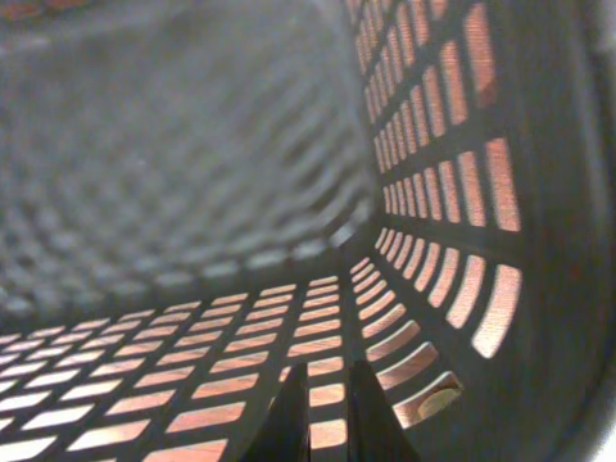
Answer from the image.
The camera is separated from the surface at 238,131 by 325 millimeters.
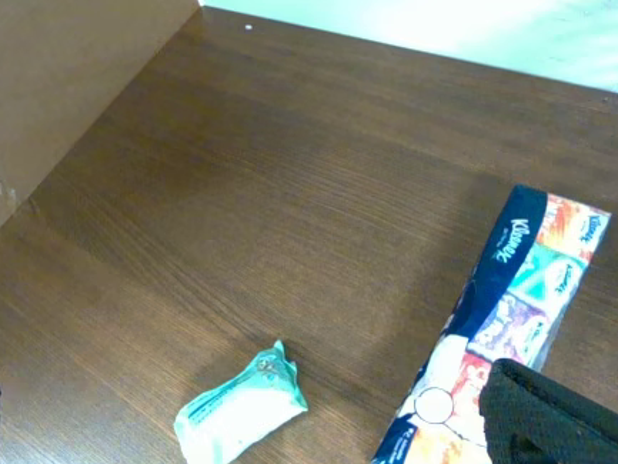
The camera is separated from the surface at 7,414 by 85 millimeters.
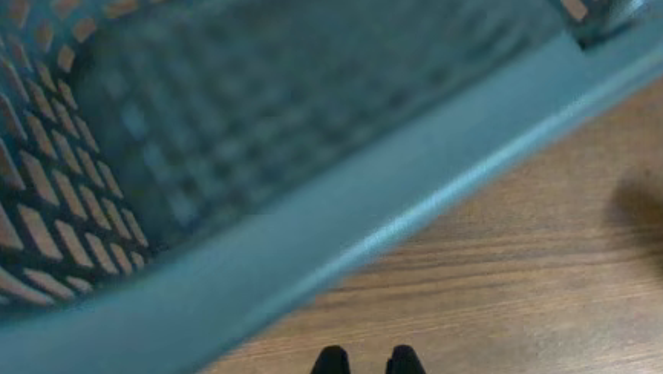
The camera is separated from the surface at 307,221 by 79 millimeters.
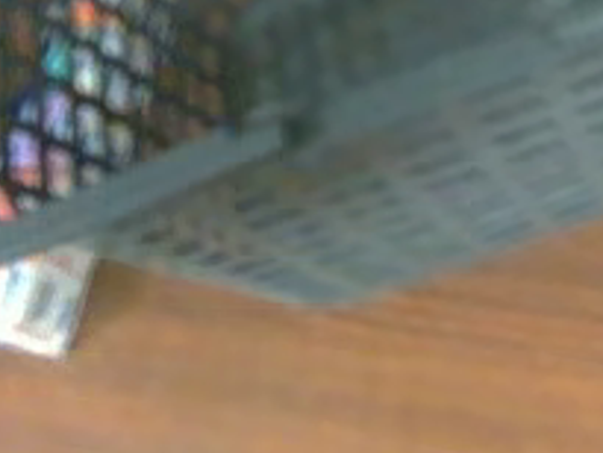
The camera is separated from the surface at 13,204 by 425 millimeters.
